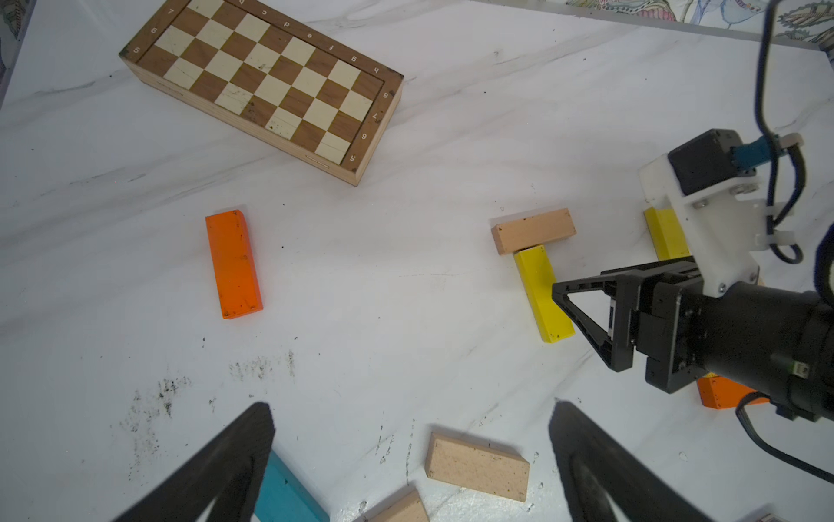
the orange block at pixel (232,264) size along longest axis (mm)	90
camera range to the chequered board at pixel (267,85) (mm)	285
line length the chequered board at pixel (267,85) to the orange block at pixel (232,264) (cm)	16.5
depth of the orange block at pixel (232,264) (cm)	25.9
